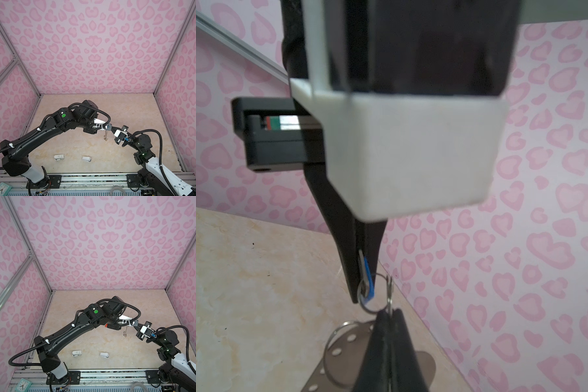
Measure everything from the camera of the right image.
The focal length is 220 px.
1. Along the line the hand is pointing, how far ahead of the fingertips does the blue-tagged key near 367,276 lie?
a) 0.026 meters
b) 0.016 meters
a
